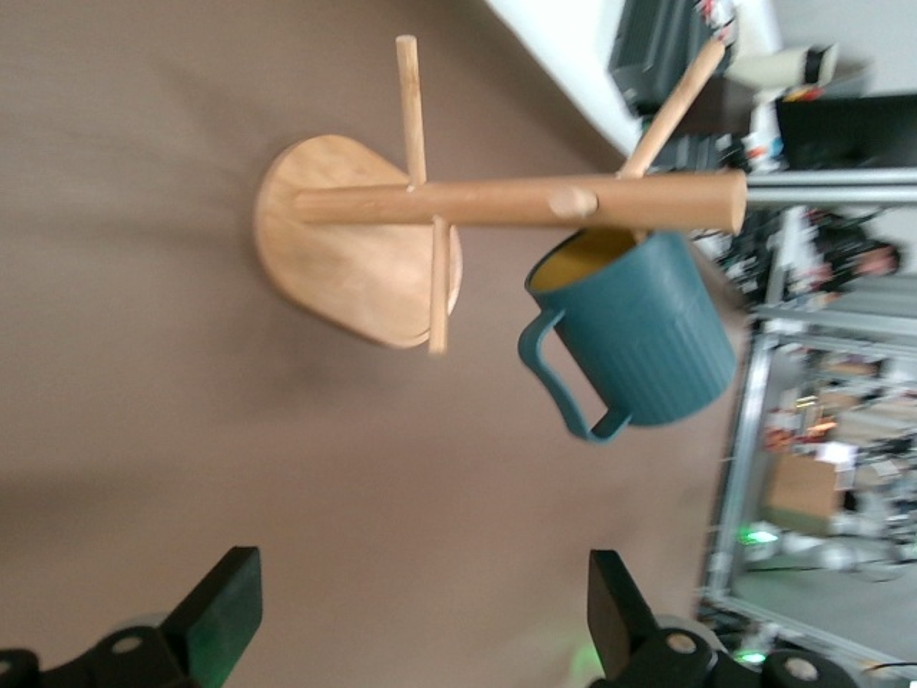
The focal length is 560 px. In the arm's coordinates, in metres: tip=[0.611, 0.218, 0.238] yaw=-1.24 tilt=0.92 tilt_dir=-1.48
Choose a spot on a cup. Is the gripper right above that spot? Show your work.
Cup: at (628, 307)
Where the gripper would land: (104, 394)
Error right in the picture ≈ 0.140 m
Error up in the picture ≈ 0.051 m
Picture right, in the arm's axes = (cos(yaw), sin(yaw)) = (cos(-1.24), sin(-1.24)) = (0.325, -0.946)
Picture up, in the arm's axes = (-sin(yaw), cos(yaw)) = (0.946, 0.325)
Move = error right × picture right + error up × picture up = 0.140 × (0.325, -0.946) + 0.051 × (0.946, 0.325) = (0.094, -0.116) m
New position = tip + move = (0.611, 0.218) + (0.094, -0.116) = (0.705, 0.102) m
Distance to move = √(0.094² + (-0.116)²) = 0.149 m
Lined up (within 0.02 m)? 0.149 ≥ 0.02, so no
